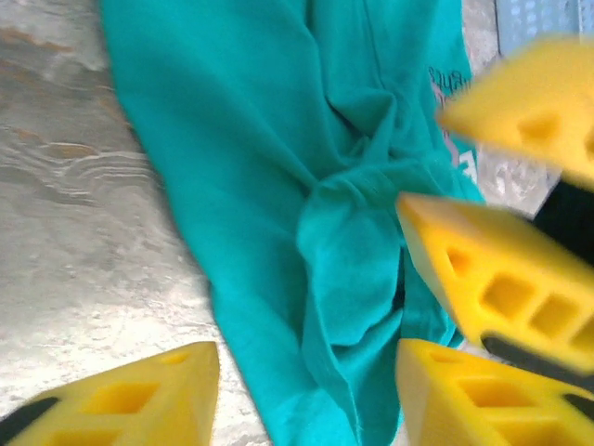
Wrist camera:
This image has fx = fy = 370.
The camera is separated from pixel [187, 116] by 15 cm.
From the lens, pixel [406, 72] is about 24 cm away.
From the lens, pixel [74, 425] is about 6 cm away.
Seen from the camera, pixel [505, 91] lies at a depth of 7 cm.
